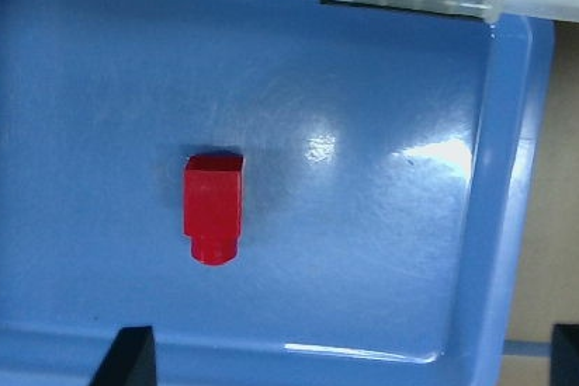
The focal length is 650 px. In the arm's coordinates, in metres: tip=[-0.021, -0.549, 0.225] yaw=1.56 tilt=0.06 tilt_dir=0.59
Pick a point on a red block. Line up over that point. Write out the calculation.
Red block: at (212, 176)
Where the gripper would land: (313, 139)
Gap right in the image ≈ -0.056 m
Gap up in the image ≈ -0.013 m
Image right, in the arm's axes = (cos(yaw), sin(yaw)) = (cos(1.56), sin(1.56)) = (0.011, 1.000)
Image up, in the arm's axes = (-sin(yaw), cos(yaw)) = (-1.000, 0.011)
Move = gap right × image right + gap up × image up = -0.056 × (0.011, 1.000) + (-0.013) × (-1.000, 0.011) = (0.012, -0.056) m
Goal = tip + move = (-0.021, -0.549) + (0.012, -0.056) = (-0.009, -0.605) m
Distance to move = √(0.012² + (-0.056)²) = 0.057 m
Lined up to begin with (within 0.02 m)? 0.057 ≥ 0.02, so no
